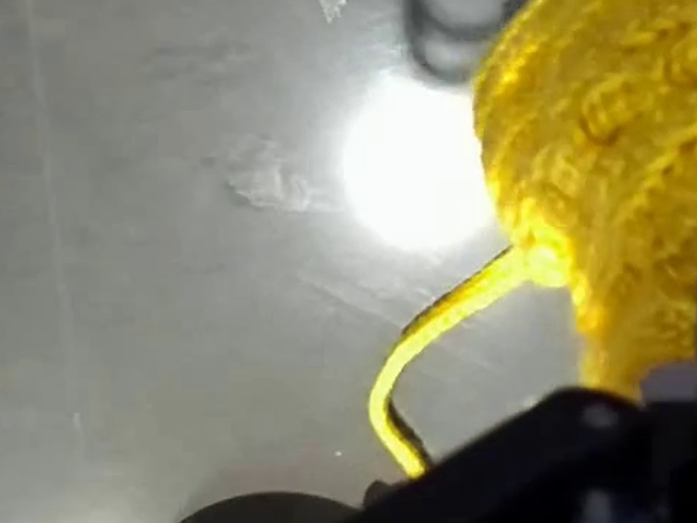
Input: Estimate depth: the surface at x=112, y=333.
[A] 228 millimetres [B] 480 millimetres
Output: B
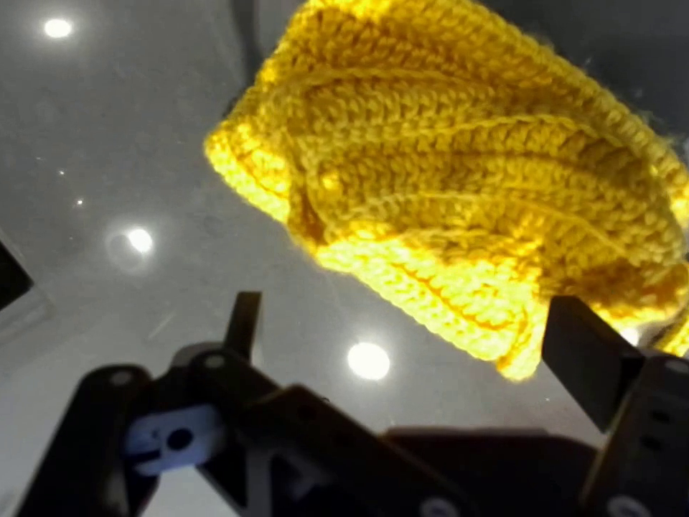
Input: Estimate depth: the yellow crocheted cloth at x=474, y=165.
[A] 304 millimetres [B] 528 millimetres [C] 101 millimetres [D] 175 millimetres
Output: D
